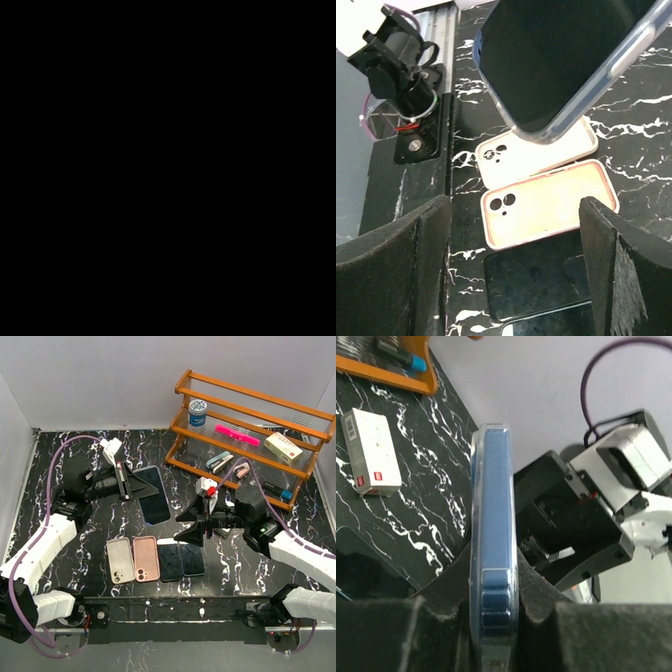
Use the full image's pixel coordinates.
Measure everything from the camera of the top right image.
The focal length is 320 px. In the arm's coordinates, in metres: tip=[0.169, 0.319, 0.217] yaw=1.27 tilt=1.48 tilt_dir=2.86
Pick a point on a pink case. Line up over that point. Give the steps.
Pink case: pixel (548, 205)
Going straight down, the gripper lands at: (564, 294)
Error right in the image ≈ -0.012 m
Error up in the image ≈ 0.096 m
Image right, in the arm's axes = (cos(yaw), sin(yaw)) = (cos(1.27), sin(1.27)) = (0.296, 0.955)
Image up, in the arm's axes = (-sin(yaw), cos(yaw)) = (-0.955, 0.296)
Move = error right * image right + error up * image up = -0.012 * (0.296, 0.955) + 0.096 * (-0.955, 0.296) = (-0.095, 0.017) m
Target = tip + move = (0.169, 0.319) + (-0.095, 0.017) = (0.074, 0.336) m
Length of the move = sqrt((-0.095)^2 + 0.017^2) = 0.097 m
Lined up already (within 0.02 m)? 0.097 >= 0.02, so no
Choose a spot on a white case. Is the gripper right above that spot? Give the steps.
White case: pixel (512, 158)
Going straight down, the gripper lands at: (564, 294)
Error right in the image ≈ -0.056 m
Error up in the image ≈ 0.169 m
Image right, in the arm's axes = (cos(yaw), sin(yaw)) = (cos(1.27), sin(1.27)) = (0.296, 0.955)
Image up, in the arm's axes = (-sin(yaw), cos(yaw)) = (-0.955, 0.296)
Move = error right * image right + error up * image up = -0.056 * (0.296, 0.955) + 0.169 * (-0.955, 0.296) = (-0.178, -0.003) m
Target = tip + move = (0.169, 0.319) + (-0.178, -0.003) = (-0.009, 0.316) m
Length of the move = sqrt((-0.178)^2 + (-0.003)^2) = 0.178 m
Lined up (within 0.02 m)? 0.178 >= 0.02, so no
